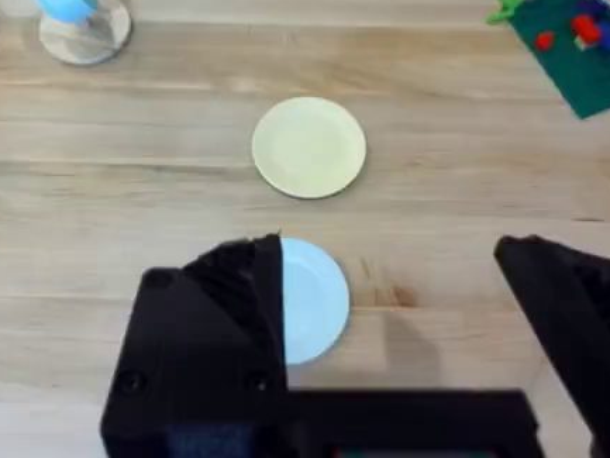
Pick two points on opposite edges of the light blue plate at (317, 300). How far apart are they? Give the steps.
Actual size ≈ 10.1 cm
Edges: (314, 244), (318, 357)
Size in the image = √((318 − 314)² + (357 − 244)²) = 113 px
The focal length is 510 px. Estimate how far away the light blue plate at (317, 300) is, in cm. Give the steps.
Distance = focal length × actual size / size in the image = 510 × 10.1 / 113 = 45.6 cm
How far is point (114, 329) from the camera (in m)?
0.47
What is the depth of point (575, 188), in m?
0.51
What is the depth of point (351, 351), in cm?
45.7
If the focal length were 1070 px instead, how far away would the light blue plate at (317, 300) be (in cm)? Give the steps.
Distance = focal length × actual size / size in the image = 1070 × 10.1 / 113 = 95.6 cm
